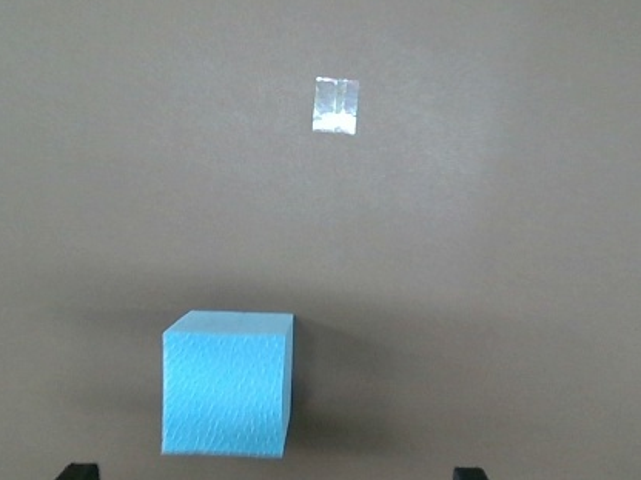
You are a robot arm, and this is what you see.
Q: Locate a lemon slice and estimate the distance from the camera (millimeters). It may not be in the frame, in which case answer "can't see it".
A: can't see it
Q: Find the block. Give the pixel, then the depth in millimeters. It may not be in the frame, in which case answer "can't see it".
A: 227,383, 281 mm
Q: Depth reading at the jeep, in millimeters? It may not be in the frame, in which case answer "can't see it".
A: can't see it
